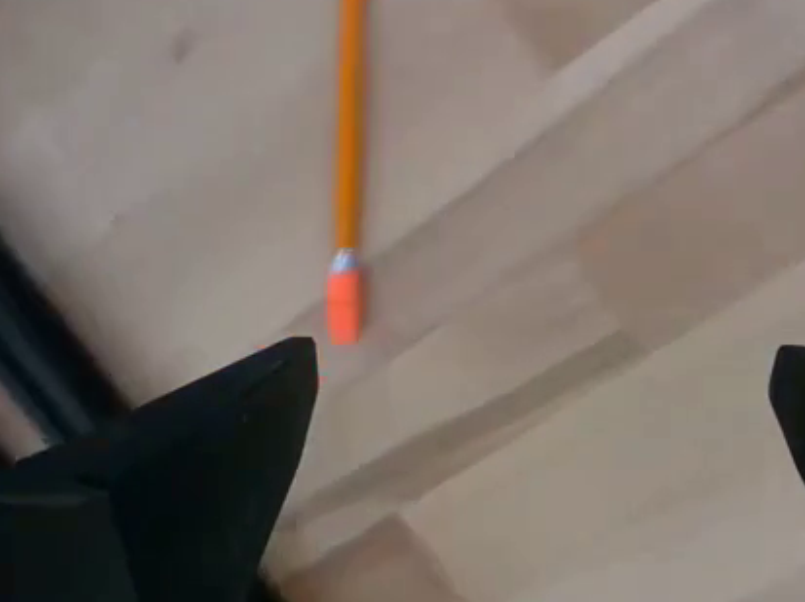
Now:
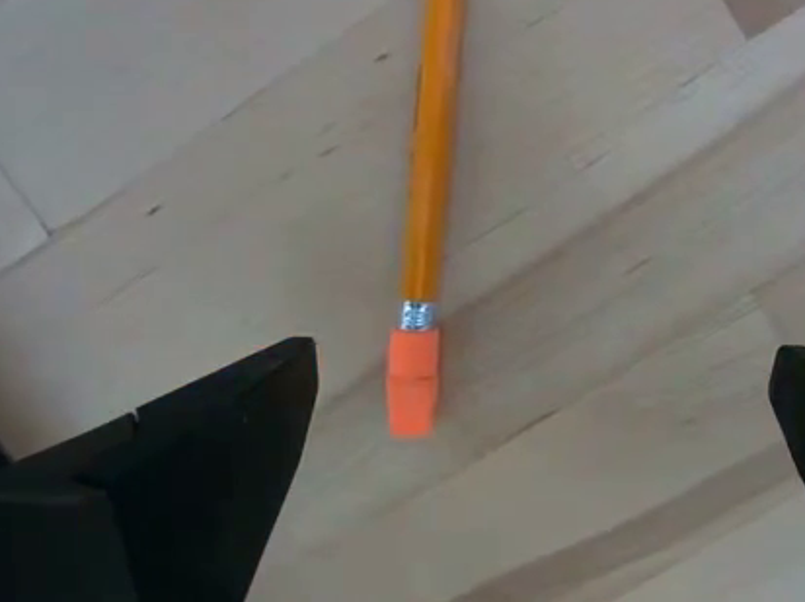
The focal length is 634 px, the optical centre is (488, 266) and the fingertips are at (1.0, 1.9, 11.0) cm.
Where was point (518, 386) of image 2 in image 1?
[415, 307]
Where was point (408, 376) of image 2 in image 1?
[341, 301]
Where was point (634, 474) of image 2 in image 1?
[497, 367]
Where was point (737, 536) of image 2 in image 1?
[571, 409]
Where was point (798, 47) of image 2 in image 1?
[583, 79]
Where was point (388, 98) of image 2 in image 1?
[320, 118]
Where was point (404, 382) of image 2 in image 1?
[338, 305]
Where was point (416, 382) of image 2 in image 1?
[346, 305]
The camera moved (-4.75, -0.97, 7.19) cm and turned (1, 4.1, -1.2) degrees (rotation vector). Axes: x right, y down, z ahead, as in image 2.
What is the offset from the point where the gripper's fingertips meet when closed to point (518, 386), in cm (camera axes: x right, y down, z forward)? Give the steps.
Match in image 1: (415, 307)
Lens distortion: small
Corrected for the turn = (415, 307) rotated by (-1, -4.1, 1.2) degrees = (367, 317)
Disparity in x = 367 - 518 = -151 px
Pixels from centre = 367 - 488 = -121 px
Depth = (focal length · move right - pixels from centre · move ahead) / disparity = (634 · (-4.75) - (-121) · 7.19) / (-151) = (-3011.5 - (-869.99)) / (-151) = -2141.51 / (-151) = 14.2 cm
Right of the camera = (x - centre x) · depth / focal length = (518 - 488) · 14.2 / 634 = 0.7 cm
Down from the camera = (y - centre y) · depth / focal length = (386 - 266) · 14.2 / 634 = 2.7 cm
From the fingertips = (right, down, depth) - fingertips = (0.7, 2.7, 14.2) - (1.0, 1.9, 11.0) = (-0.3, 0.8, 3.2) cm
Would closing now pinch that exact spot? no
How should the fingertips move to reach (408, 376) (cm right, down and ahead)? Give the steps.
Match in image 1: (341, 301)
Lens distortion: small
Corrected for the turn = (341, 301) rotated by (-1, -4.1, 1.2) degrees = (291, 309)
Disparity in x = 291 - 408 = -117 px
Pixels from centre = 291 - 488 = -197 px
Depth = (focal length · move right - pixels from centre · move ahead) / disparity = (634 · (-4.75) - (-197) · 7.19) / (-117) = (-3011.5 - (-1416.43)) / (-117) = -1595.07 / (-117) = 13.6 cm
Right of the camera = (x - centre x) · depth / focal length = (408 - 488) · 13.6 / 634 = -1.7 cm
Down from the camera = (y - centre y) · depth / focal length = (376 - 266) · 13.6 / 634 = 2.4 cm
From the fingertips = (right, down, depth) - fingertips = (-1.7, 2.4, 13.6) - (1.0, 1.9, 11.0) = (-2.7, 0.5, 2.6) cm
Would closing now pinch that exact spot? no
